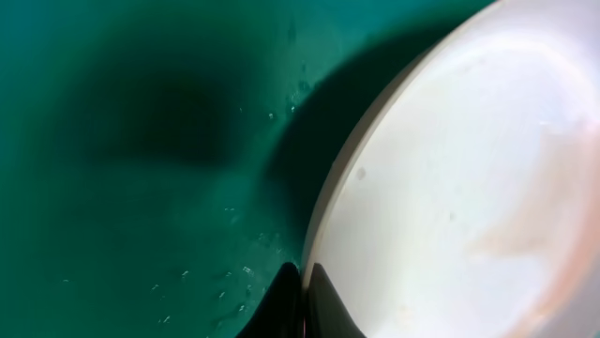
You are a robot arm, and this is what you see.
- How much should the claw move across and up or down to aim at the tray at (113, 169)? A rough figure will do.
- 73 mm to the left, 21 mm up.
- Would moving the gripper 16 mm in its pointing direction leave it still before the tray at (113, 169)? Write 1 for yes and 0 for no.
- 1
